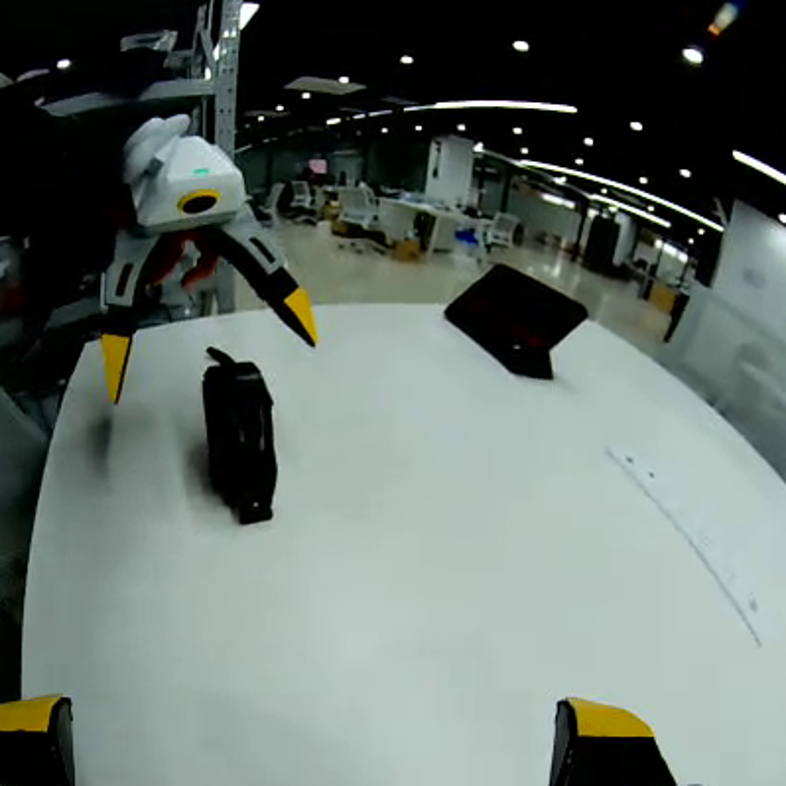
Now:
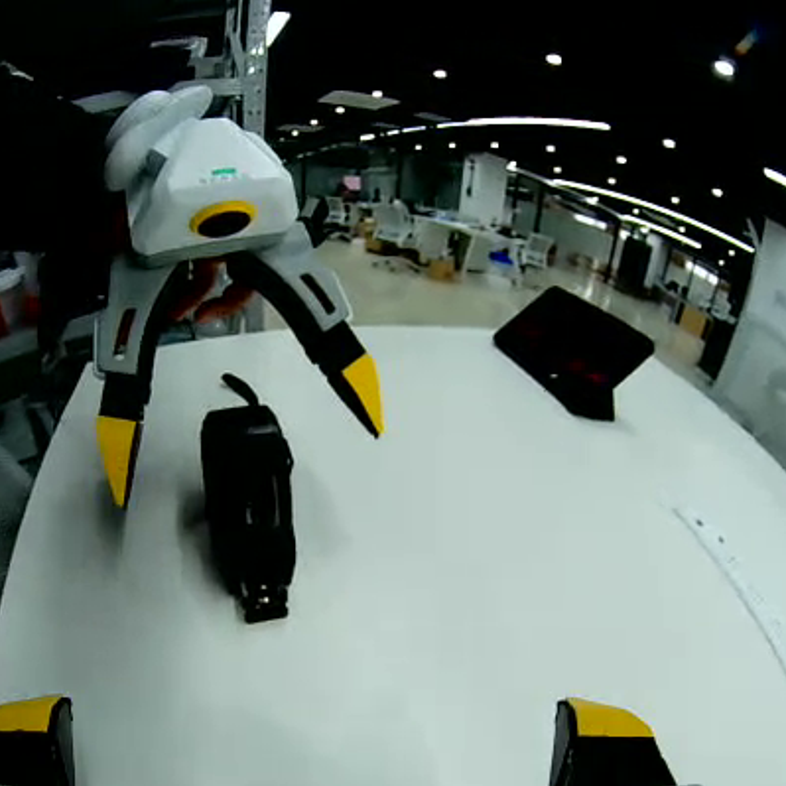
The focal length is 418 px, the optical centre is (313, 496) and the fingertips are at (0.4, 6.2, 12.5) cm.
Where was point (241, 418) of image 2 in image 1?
[231, 370]
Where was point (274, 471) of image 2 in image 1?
[261, 403]
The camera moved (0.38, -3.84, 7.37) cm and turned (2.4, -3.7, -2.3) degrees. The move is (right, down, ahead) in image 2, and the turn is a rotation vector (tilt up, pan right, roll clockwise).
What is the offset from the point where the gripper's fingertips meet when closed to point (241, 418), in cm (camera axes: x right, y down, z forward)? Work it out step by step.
Same point in image 1: (231, 370)
Lens distortion: too large to triangulate
Depth: about 21.8 cm
Right of the camera: about -3.9 cm
Down from the camera: about -4.2 cm
From the fingertips = (right, down, depth) - fingertips = (-3.9, -4.2, 21.8) - (0.4, 6.2, 12.5) = (-4.3, -10.4, 9.3) cm
If I closed now, would that point be between the fingertips? no
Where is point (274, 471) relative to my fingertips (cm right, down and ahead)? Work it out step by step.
Same point in image 1: (261, 403)
Lens distortion: small
With the camera's turn undone = (261, 403) rotated by (-2.4, 3.7, 2.3) degrees = (292, 420)
Parallax in y = 420 - 471 = -51 px
Pixels from centre = 420 - 496 = -76 px
Depth = (focal length * move down - pixels from centre * move ahead) / parallax = (418 * (-3.84) - (-76) * 7.37) / (-51) = (-1605.12 - (-560.12)) / (-51) = -1045 / (-51) = 20.5 cm
Right of the camera = (x - centre x) * depth / focal length = (274 - 313) * 20.5 / 418 = -1.9 cm
Down from the camera = (y - centre y) * depth / focal length = (471 - 496) * 20.5 / 418 = -1.2 cm
From the fingertips = (right, down, depth) - fingertips = (-1.9, -1.2, 20.5) - (0.4, 6.2, 12.5) = (-2.3, -7.4, 8.0) cm
If I closed now, would that point be between the fingertips? no
